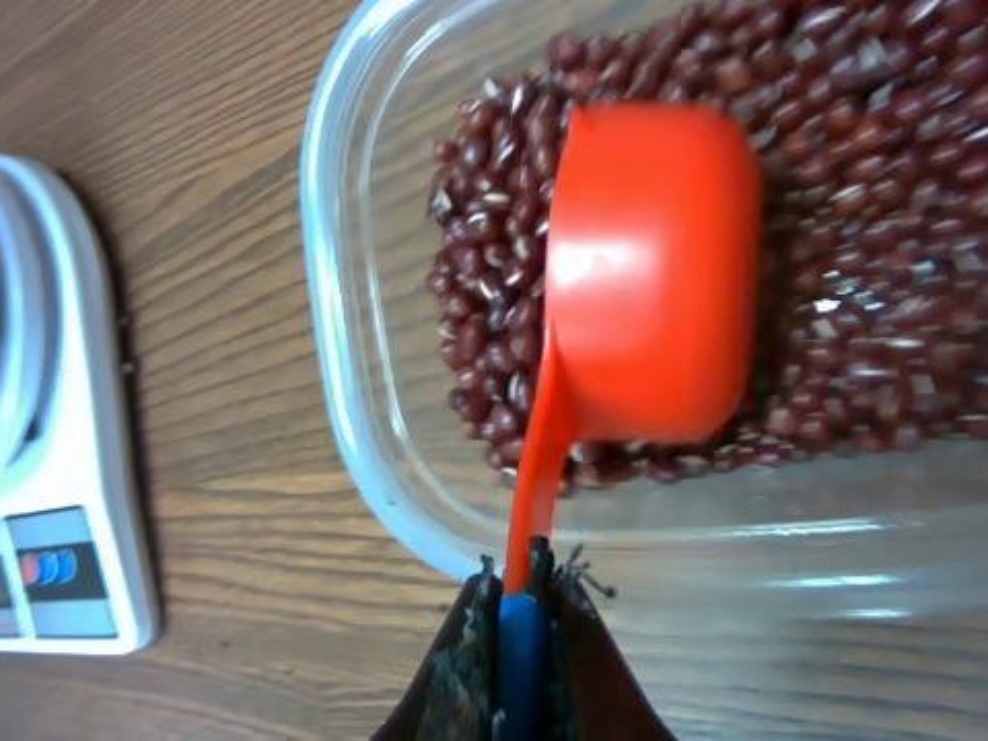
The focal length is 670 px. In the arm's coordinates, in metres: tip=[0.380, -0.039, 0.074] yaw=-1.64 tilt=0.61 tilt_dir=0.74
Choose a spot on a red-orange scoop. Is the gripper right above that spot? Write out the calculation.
Red-orange scoop: at (657, 188)
Spot straight below the gripper: (694, 499)
Offset right in the image ≈ 0.012 m, after correcting for the viewing angle (in raw pixels, the point is left of the landing spot)
Offset up in the image ≈ 0.061 m
Image right, in the arm's axes = (cos(yaw), sin(yaw)) = (cos(-1.64), sin(-1.64)) = (-0.069, -0.998)
Image up, in the arm's axes = (-sin(yaw), cos(yaw)) = (0.998, -0.069)
Move = offset right · image right + offset up · image up = 0.012 · (-0.069, -0.998) + 0.061 · (0.998, -0.069) = (0.060, -0.016) m
New position = tip + move = (0.380, -0.039) + (0.060, -0.016) = (0.440, -0.055) m
Distance to move = √(0.060² + (-0.016)²) = 0.062 m
Lined up (within 0.02 m)? 0.062 ≥ 0.02, so no
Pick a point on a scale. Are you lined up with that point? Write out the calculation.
Scale: at (25, 513)
Spot straight below the gripper: (694, 499)
Offset right in the image ≈ -0.280 m
Offset up in the image ≈ -0.033 m
Image right, in the arm's axes = (cos(yaw), sin(yaw)) = (cos(-1.64), sin(-1.64)) = (-0.069, -0.998)
Image up, in the arm's axes = (-sin(yaw), cos(yaw)) = (0.998, -0.069)
Move = offset right · image right + offset up · image up = -0.280 · (-0.069, -0.998) + (-0.033) · (0.998, -0.069) = (-0.014, 0.282) m
New position = tip + move = (0.380, -0.039) + (-0.014, 0.282) = (0.366, 0.243) m
Distance to move = √((-0.014)² + 0.282²) = 0.282 m
Lined up (within 0.02 m)? 0.282 ≥ 0.02, so no
